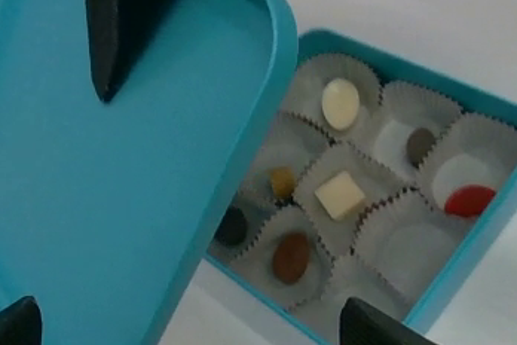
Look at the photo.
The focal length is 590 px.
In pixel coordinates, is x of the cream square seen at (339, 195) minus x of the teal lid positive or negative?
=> positive
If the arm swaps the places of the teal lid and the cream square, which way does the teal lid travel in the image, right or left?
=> right
